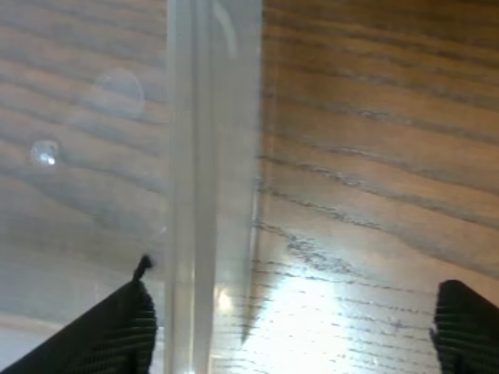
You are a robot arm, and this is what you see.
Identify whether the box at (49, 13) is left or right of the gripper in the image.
left
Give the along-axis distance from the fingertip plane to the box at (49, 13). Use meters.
0.111
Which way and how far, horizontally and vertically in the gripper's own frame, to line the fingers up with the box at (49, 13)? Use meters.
left 0.094 / up 0.045
